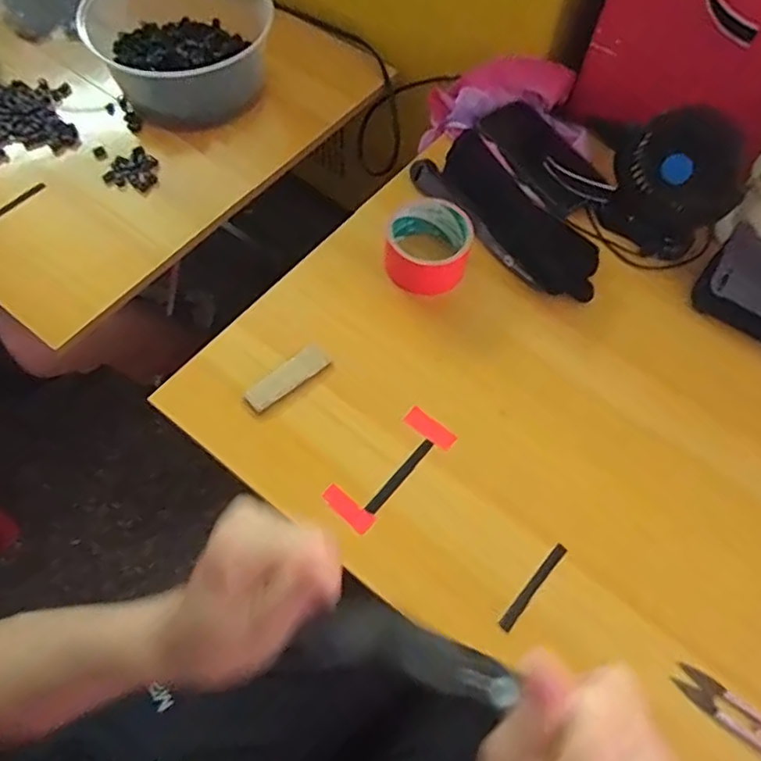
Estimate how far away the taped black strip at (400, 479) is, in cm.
50.4
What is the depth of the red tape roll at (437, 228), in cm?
58.9
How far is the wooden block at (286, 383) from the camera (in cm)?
53.8
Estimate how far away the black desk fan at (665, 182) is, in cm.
59.4
